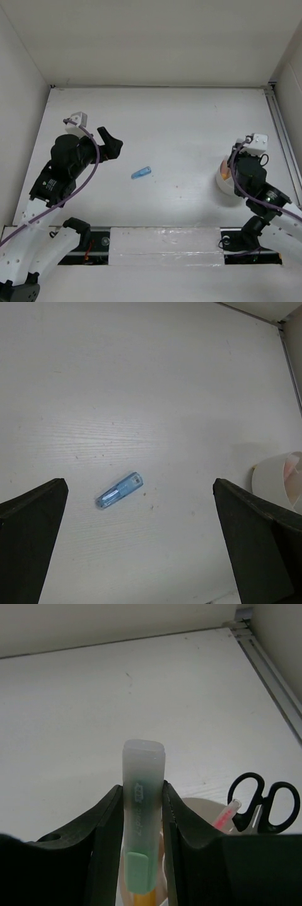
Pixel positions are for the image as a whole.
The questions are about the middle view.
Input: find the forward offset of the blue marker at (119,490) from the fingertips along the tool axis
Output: 12.6 cm
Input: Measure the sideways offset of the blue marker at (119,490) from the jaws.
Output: left 4.2 cm
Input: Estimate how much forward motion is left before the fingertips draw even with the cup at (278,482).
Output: 18.2 cm
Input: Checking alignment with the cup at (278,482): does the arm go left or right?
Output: right
